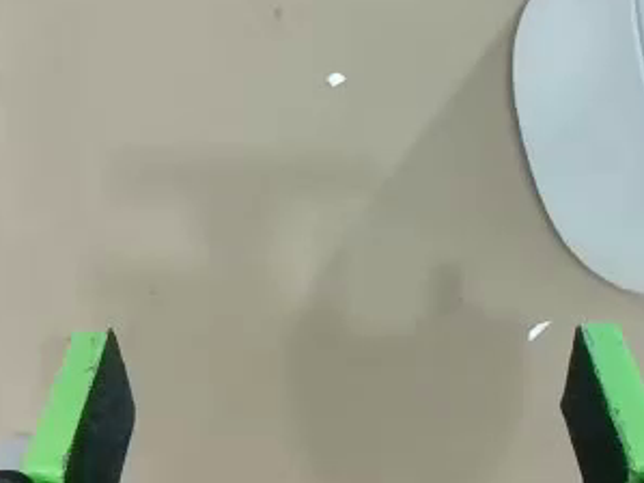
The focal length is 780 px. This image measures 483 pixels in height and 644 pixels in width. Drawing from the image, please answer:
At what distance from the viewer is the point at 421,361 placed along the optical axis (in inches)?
10.09

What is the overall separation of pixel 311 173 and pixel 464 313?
0.069m

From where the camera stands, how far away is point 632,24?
0.177 metres

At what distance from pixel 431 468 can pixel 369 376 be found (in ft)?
0.129

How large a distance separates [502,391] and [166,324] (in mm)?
114

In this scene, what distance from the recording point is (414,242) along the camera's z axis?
255 millimetres

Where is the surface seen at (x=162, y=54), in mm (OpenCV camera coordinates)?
(-52, -59, 245)

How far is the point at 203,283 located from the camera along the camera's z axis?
24.8 centimetres

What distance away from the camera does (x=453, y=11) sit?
0.837ft

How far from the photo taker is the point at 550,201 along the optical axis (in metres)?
0.250

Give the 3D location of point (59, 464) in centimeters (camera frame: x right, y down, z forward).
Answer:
(-4.0, 3.4, 11.0)

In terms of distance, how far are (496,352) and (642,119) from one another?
106mm

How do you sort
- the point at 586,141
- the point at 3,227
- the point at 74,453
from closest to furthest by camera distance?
the point at 74,453, the point at 586,141, the point at 3,227

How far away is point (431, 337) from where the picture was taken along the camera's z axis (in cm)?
25.6

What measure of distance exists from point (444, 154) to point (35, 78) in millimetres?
137

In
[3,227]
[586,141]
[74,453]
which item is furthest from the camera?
[3,227]

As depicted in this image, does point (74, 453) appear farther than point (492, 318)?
No

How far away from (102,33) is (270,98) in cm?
5.9

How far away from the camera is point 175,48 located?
0.804 feet

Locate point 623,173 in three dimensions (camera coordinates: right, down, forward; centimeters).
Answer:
(8.1, -1.7, 19.9)

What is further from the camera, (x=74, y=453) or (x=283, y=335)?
(x=283, y=335)

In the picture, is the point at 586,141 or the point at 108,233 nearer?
the point at 586,141

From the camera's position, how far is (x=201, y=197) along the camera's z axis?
247mm
